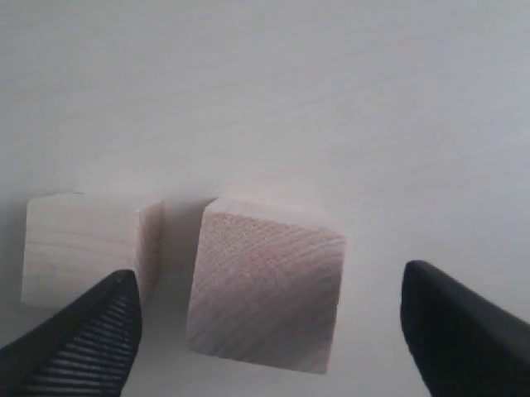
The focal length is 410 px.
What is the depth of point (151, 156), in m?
0.185
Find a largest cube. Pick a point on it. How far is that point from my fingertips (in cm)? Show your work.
Where the fingertips would meet: at (269, 296), depth ≈ 12.0 cm
Largest cube: at (266, 289), depth ≈ 13.6 cm
Forward = object depth − fingertip depth = 13.6 − 12.0 = 1.6 cm
Right of the fingertips ≈ -0.1 cm
Down from the fingertips ≈ 0.2 cm
Total distance = √(forward² + right² + down²) = √(1.6² + (-0.1)² + 0.2²) = 1.6 cm
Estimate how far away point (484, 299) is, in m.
0.093
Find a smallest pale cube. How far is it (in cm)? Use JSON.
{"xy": [84, 237], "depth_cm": 14.8}
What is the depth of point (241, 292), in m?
0.136
